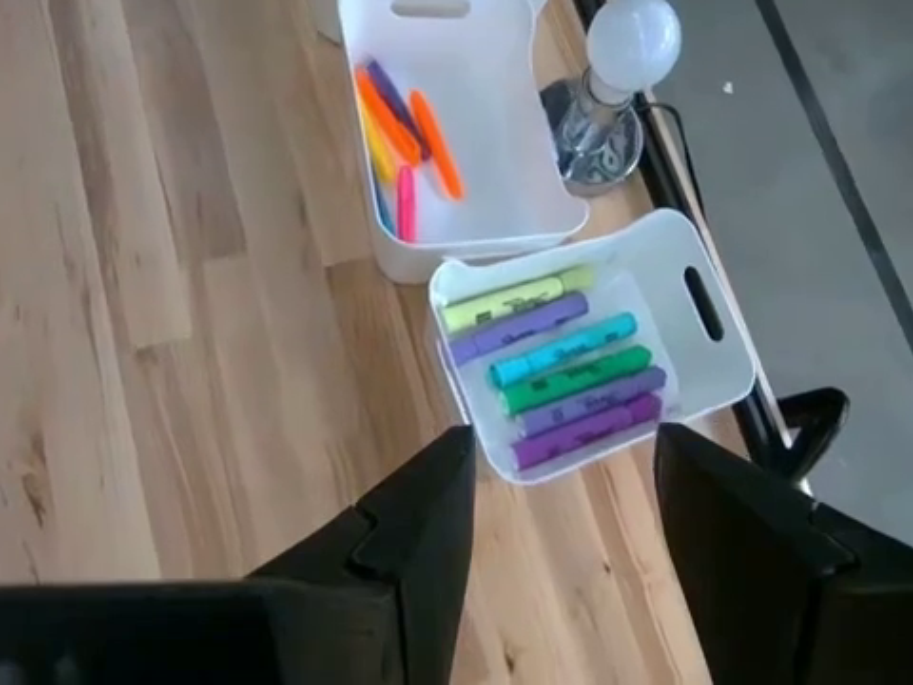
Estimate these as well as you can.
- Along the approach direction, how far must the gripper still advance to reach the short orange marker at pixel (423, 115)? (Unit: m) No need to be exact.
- 0.40 m.
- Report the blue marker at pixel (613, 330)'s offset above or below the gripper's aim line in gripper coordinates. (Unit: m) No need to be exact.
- Down by 0.09 m.
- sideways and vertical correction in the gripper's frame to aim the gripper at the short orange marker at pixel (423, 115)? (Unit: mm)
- Left by 79 mm, then up by 54 mm.
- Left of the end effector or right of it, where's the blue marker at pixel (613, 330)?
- Right.
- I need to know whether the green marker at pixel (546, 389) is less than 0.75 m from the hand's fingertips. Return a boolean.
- True
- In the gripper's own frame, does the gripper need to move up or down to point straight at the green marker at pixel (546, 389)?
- Down.
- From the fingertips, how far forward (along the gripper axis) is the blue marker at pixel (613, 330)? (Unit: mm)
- 328 mm.
